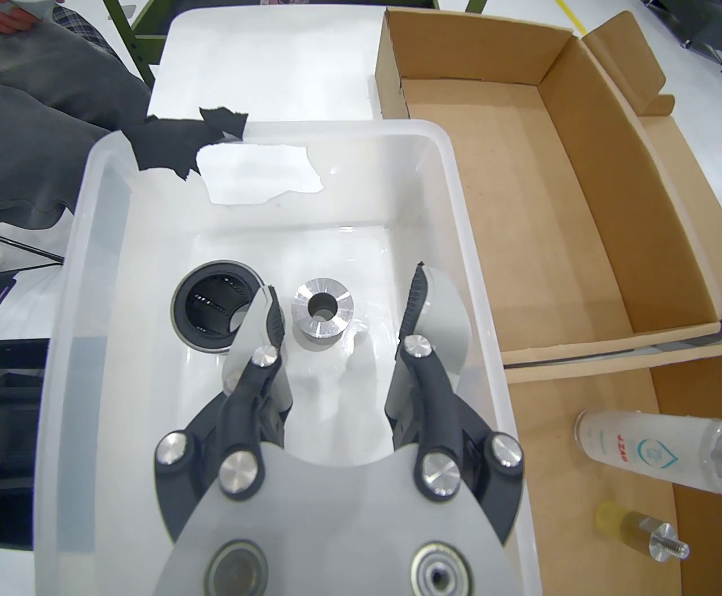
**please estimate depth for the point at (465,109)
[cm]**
about 28.8 cm

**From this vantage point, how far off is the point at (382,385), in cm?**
about 20.5 cm

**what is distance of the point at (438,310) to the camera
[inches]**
about 3.9 in

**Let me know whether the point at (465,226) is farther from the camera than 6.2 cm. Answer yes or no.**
yes

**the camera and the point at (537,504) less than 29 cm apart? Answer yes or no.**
yes

